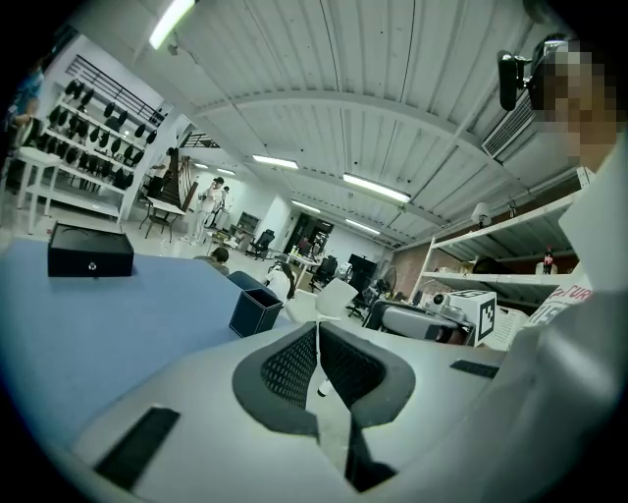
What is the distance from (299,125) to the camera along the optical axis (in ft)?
6.758

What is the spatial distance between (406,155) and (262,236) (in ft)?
13.917

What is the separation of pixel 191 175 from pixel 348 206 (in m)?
5.931

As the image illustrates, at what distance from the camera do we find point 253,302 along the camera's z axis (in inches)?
13.16

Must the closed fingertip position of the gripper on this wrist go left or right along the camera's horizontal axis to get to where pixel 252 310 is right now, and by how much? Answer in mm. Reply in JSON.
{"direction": "left", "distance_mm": 160}

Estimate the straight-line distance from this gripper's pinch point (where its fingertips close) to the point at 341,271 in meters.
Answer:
4.893

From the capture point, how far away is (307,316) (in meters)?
1.386

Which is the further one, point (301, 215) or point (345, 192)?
point (301, 215)

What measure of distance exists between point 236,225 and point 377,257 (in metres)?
4.809

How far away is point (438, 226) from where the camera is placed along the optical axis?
2722mm

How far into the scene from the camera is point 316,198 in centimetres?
488.9

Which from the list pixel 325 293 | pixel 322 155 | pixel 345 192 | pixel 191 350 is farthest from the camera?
pixel 345 192

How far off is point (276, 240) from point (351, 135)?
3.739m

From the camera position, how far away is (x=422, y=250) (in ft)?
11.720

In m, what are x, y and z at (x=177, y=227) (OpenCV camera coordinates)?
(-3.787, -0.612, 3.191)

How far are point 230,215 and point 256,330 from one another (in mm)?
5089

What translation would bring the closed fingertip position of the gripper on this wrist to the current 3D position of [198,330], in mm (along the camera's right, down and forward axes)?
(-292, 145, 171)

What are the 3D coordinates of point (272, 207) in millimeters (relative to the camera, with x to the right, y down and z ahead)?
(-1369, -1347, 4570)

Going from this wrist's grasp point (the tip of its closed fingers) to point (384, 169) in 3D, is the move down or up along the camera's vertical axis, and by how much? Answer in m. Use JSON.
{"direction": "up", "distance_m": 1.465}

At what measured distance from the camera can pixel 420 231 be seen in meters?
3.754

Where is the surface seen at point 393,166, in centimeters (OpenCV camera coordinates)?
(130.1, -137.2, 209.0)

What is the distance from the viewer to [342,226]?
4888 millimetres

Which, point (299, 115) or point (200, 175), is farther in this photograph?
point (200, 175)

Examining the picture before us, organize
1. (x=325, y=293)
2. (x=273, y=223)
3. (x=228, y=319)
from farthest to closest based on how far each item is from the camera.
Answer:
(x=273, y=223), (x=325, y=293), (x=228, y=319)

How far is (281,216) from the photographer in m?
4.759

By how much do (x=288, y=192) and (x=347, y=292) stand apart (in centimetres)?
417.2

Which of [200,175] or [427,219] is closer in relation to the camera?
[427,219]
